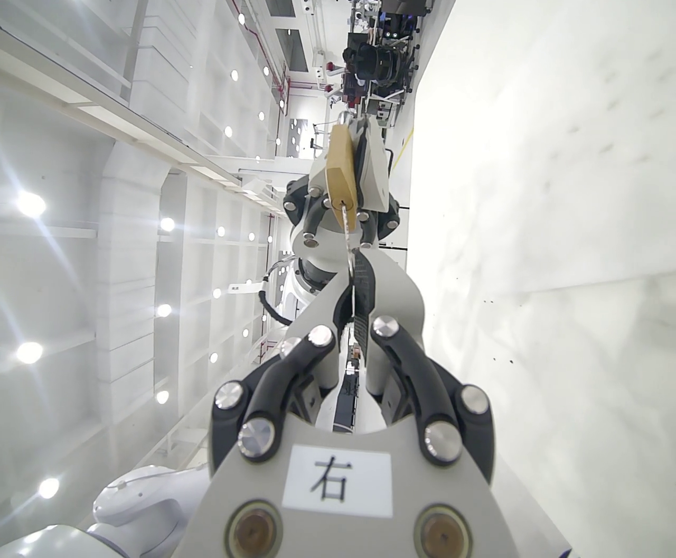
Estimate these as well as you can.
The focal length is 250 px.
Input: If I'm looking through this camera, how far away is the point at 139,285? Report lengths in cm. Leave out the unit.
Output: 335.1
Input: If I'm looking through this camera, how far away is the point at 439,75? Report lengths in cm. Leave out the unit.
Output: 42.7
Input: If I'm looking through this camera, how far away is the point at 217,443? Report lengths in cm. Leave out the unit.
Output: 6.2
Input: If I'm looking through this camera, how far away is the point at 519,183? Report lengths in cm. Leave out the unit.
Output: 21.8
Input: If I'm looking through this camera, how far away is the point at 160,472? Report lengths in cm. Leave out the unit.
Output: 42.0
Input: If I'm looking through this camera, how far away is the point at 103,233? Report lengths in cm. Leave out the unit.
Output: 293.5
